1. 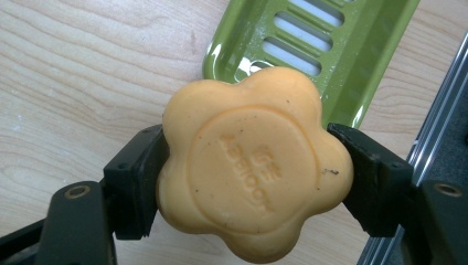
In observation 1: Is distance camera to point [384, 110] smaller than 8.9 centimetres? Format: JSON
{"value": false}
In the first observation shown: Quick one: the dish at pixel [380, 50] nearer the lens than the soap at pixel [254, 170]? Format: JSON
{"value": false}
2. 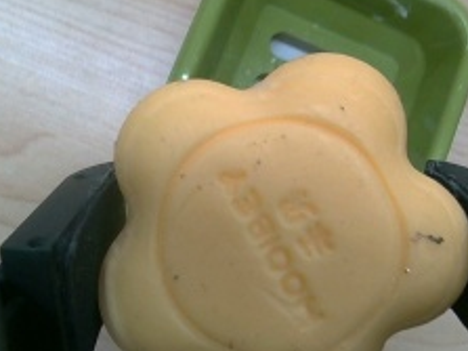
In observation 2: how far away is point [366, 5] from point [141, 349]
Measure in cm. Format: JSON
{"value_cm": 14.3}
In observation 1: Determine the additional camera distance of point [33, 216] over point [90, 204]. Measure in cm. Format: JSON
{"value_cm": 9.5}
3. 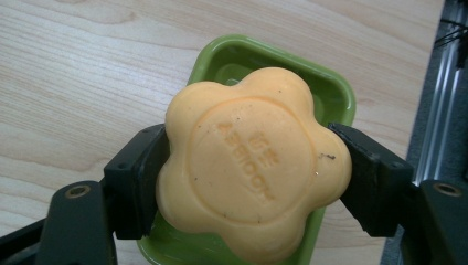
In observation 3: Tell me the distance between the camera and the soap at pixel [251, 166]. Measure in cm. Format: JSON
{"value_cm": 6.6}
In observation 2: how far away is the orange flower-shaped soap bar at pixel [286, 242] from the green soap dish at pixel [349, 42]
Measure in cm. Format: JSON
{"value_cm": 12.9}
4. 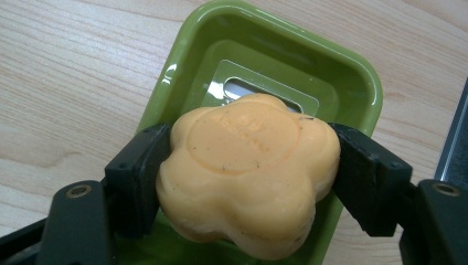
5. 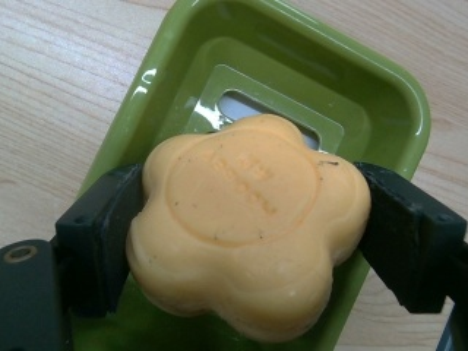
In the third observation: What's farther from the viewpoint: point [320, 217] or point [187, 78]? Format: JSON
{"value": "point [187, 78]"}
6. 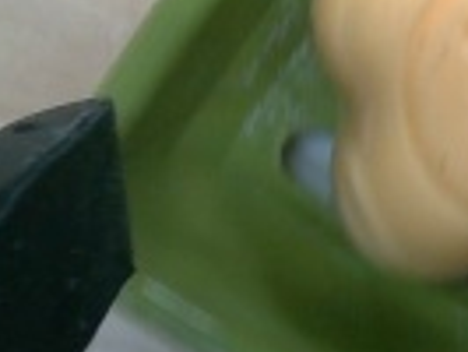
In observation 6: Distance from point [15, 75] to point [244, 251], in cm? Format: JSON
{"value_cm": 5.5}
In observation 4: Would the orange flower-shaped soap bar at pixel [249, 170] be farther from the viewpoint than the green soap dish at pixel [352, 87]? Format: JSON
{"value": false}
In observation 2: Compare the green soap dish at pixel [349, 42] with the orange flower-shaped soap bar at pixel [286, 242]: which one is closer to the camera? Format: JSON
{"value": "orange flower-shaped soap bar"}
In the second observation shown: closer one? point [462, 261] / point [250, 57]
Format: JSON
{"value": "point [462, 261]"}
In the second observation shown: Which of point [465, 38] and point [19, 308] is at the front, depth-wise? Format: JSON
{"value": "point [19, 308]"}
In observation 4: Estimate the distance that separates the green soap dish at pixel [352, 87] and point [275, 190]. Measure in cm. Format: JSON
{"value_cm": 7.7}
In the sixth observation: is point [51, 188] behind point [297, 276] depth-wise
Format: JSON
{"value": false}
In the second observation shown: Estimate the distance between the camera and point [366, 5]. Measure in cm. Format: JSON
{"value_cm": 16.4}
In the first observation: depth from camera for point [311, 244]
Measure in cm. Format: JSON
{"value_cm": 17.2}
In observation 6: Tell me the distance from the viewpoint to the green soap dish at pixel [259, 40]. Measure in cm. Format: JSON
{"value_cm": 12.8}
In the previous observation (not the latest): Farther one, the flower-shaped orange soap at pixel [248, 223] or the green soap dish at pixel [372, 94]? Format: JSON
{"value": "green soap dish"}
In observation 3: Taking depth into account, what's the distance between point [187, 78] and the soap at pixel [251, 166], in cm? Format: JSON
{"value_cm": 11.1}
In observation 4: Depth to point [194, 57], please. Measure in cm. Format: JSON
{"value_cm": 10.9}
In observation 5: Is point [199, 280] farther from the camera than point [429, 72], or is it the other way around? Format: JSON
{"value": "point [429, 72]"}
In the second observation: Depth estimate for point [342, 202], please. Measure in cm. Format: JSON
{"value_cm": 6.5}
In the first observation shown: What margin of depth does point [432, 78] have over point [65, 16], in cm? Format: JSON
{"value_cm": 2.5}
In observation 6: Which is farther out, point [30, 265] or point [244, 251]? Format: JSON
{"value": "point [244, 251]"}
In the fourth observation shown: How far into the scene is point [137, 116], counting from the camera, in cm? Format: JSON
{"value_cm": 12.9}
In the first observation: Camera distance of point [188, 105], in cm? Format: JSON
{"value_cm": 6.5}
